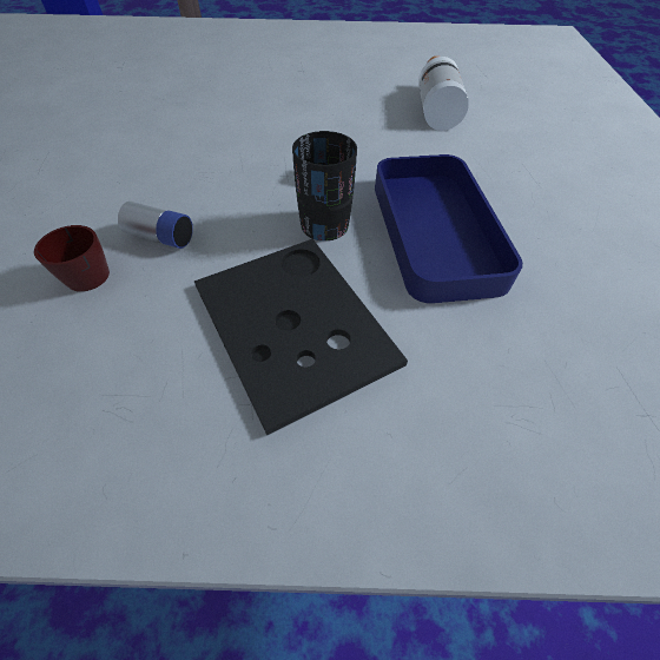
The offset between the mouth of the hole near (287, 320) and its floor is 6 millimeters.
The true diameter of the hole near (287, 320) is 22 millimeters.
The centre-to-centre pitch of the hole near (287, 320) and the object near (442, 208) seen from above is 192 millimeters.
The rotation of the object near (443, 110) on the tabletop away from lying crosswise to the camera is 87 degrees.
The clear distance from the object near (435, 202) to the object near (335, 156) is 37 millimeters.
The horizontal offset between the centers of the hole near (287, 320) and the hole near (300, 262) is 69 millimeters.
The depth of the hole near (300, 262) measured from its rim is 5 millimeters.
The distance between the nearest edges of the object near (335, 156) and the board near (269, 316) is 7 millimeters.
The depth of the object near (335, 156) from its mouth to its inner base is 82 millimeters.
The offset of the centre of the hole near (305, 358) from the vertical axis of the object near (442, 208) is 208 millimeters.
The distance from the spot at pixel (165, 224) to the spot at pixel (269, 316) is 139 millimeters.
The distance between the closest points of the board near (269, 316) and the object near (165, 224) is 49 millimeters.
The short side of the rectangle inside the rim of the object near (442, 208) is 93 millimeters.
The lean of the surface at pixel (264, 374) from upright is 90 degrees.
